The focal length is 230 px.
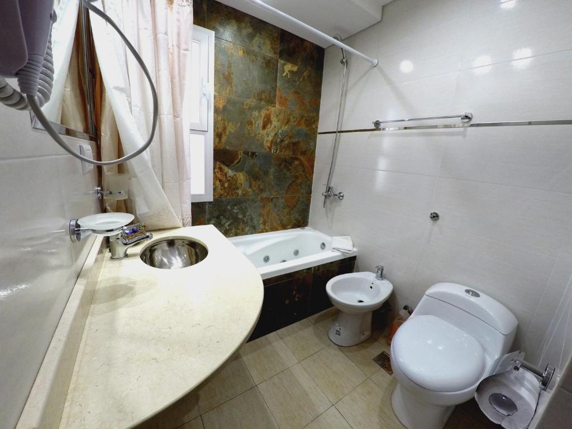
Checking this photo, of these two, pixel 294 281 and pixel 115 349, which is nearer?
pixel 115 349

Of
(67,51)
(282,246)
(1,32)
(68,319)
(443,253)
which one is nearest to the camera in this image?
(1,32)

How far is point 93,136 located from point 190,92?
835mm

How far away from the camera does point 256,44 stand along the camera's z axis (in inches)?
77.6

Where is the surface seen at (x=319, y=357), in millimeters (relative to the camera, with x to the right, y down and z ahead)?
(233, 1003, 1579)

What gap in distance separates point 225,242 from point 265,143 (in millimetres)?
1284

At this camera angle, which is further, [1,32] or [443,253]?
[443,253]

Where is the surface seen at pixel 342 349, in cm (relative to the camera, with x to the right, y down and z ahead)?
(41, 100, 166)

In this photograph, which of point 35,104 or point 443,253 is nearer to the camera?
point 35,104

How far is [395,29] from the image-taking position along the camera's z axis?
5.57ft

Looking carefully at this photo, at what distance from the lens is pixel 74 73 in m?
0.94

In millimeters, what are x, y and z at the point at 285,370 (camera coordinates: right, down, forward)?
(-2, 1013, 1464)

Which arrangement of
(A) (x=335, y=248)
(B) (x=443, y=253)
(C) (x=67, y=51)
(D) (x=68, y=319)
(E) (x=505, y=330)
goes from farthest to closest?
(A) (x=335, y=248) > (B) (x=443, y=253) > (E) (x=505, y=330) > (C) (x=67, y=51) > (D) (x=68, y=319)

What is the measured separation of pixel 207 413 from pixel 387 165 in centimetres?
200

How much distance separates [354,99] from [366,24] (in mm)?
552

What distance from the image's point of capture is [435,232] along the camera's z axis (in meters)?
1.56

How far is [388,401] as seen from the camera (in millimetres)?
1322

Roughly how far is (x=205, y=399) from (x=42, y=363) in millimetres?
1139

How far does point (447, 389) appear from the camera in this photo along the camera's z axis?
3.26ft

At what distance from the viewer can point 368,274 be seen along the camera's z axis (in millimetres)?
1900

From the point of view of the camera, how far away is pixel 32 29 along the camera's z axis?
10.5 inches

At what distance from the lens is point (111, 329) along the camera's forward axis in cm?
62

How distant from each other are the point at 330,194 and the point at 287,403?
171 centimetres
